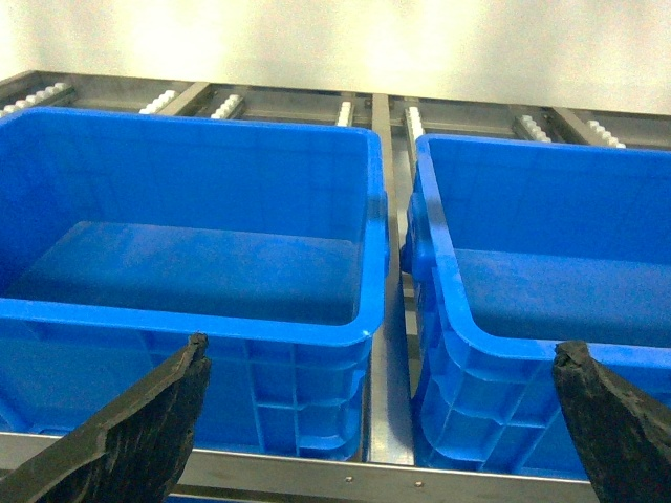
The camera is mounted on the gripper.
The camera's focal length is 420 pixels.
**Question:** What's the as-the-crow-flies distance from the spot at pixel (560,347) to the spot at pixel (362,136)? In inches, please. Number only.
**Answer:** 16.0

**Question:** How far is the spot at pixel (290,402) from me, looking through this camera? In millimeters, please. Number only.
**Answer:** 283

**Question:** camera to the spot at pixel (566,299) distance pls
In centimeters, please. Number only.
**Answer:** 50.9

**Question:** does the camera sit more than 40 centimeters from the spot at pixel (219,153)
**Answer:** Yes.

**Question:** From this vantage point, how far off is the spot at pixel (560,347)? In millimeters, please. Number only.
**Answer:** 98

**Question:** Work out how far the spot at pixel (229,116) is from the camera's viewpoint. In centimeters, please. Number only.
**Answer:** 100.2

